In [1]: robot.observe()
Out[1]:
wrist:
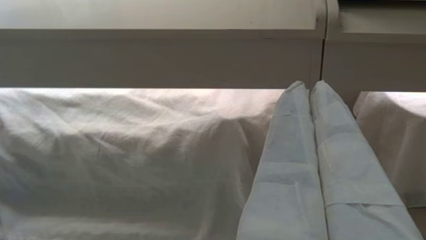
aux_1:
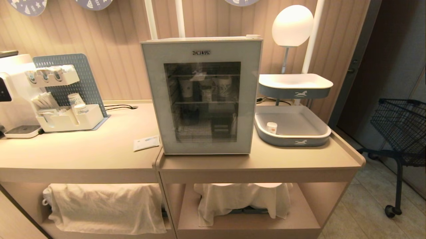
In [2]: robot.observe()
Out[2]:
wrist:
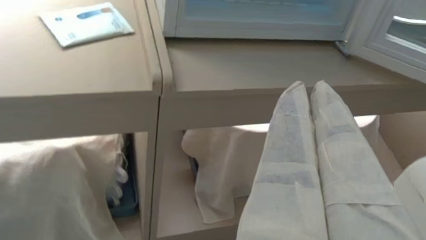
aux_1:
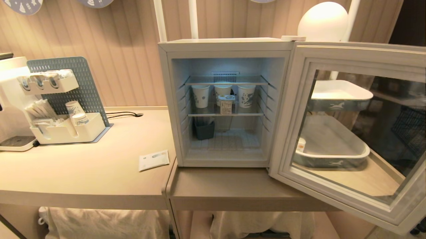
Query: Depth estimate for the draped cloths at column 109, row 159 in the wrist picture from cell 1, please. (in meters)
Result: 0.904m
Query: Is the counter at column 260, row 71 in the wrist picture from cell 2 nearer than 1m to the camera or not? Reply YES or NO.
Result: YES
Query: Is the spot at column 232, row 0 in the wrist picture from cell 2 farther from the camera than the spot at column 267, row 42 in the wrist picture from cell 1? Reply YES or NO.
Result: YES
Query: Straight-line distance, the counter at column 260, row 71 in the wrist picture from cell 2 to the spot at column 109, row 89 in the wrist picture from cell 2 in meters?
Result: 0.257m
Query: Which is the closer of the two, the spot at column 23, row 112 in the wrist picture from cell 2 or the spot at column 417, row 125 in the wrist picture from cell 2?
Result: The spot at column 23, row 112 in the wrist picture from cell 2
